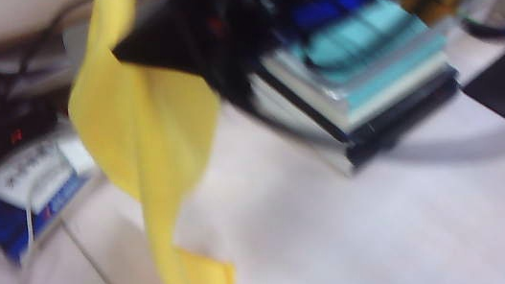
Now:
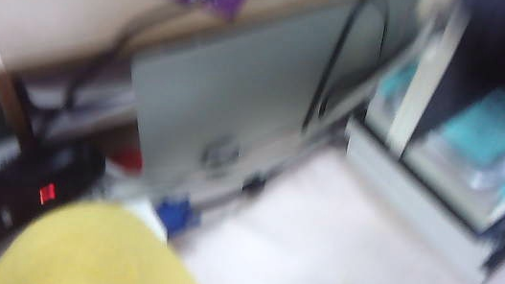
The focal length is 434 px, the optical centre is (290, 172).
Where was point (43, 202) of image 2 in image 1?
[14, 142]
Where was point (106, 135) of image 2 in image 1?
[56, 94]
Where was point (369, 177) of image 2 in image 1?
[270, 111]
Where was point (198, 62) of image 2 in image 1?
hidden
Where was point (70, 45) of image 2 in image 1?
[19, 26]
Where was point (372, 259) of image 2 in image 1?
[271, 167]
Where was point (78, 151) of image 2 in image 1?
[34, 104]
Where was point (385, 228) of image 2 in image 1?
[282, 146]
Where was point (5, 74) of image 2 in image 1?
out of view
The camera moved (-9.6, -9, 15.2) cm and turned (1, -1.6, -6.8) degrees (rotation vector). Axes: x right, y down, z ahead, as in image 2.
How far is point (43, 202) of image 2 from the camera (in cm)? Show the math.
In image 1: (14, 142)
Lens distortion: small
With the camera's turn undone = (14, 142) rotated by (-1, 1.6, 6.8) degrees = (36, 119)
Disparity in y = 119 − 202 = -83 px
Pixels from centre = 119 − 172 = -53 px
Depth = (focal length × move down − pixels from centre × move ahead) ÷ disparity = (434 × (-9) − (-53) × 15.2) ÷ (-83) = (-3906 − (-805.6)) ÷ (-83) = -3100.4 ÷ (-83) = 37.4 cm
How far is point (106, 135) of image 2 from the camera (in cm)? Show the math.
In image 1: (56, 94)
Lens distortion: small
With the camera's turn undone = (56, 94) rotated by (-1, 1.6, 6.8) degrees = (82, 77)
Disparity in y = 77 − 135 = -58 px
Pixels from centre = 77 − 172 = -95 px
Depth = (focal length × move down − pixels from centre × move ahead) ÷ disparity = (434 × (-9) − (-95) × 15.2) ÷ (-58) = (-3906 − (-1444)) ÷ (-58) = -2462 ÷ (-58) = 42.4 cm
